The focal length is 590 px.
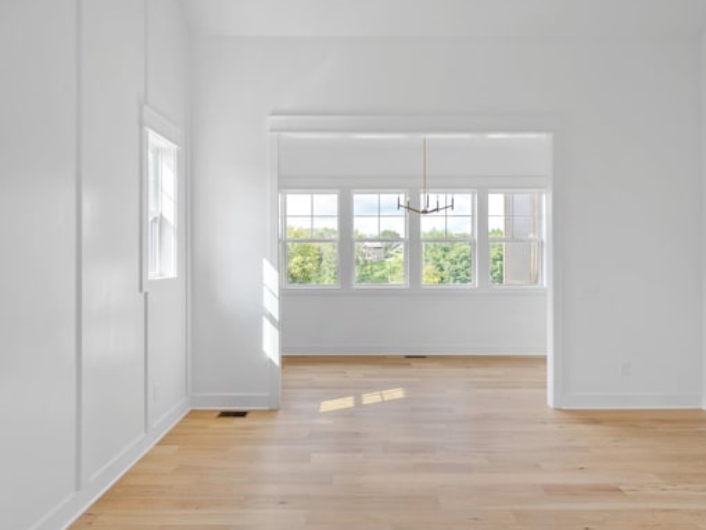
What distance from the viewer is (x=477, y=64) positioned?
492 cm

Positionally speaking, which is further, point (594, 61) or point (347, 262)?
point (347, 262)

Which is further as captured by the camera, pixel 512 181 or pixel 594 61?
pixel 512 181

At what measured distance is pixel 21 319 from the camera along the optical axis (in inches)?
92.6

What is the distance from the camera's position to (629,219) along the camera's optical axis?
492cm

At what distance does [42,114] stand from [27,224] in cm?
50

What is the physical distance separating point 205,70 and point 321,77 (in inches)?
37.9

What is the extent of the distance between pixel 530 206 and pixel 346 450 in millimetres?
5364

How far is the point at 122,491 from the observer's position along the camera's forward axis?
3.15 metres

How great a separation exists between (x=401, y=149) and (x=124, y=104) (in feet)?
16.0

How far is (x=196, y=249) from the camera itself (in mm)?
4869

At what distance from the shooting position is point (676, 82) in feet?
16.0

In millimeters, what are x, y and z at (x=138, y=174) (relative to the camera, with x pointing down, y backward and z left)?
(-578, -3694, 1367)

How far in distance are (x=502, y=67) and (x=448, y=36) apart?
1.71 feet

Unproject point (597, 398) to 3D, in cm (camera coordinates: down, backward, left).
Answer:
(111, -494, -203)

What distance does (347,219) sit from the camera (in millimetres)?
7982

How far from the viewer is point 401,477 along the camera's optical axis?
3.35m

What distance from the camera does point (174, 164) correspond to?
177 inches

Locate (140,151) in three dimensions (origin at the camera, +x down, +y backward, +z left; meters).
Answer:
(-0.72, -3.72, 1.36)

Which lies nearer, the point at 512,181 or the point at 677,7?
the point at 677,7

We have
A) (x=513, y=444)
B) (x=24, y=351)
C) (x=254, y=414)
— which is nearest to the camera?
(x=24, y=351)

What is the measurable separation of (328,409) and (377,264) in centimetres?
343

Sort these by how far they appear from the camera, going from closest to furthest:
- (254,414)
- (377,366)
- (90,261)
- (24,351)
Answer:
(24,351) → (90,261) → (254,414) → (377,366)
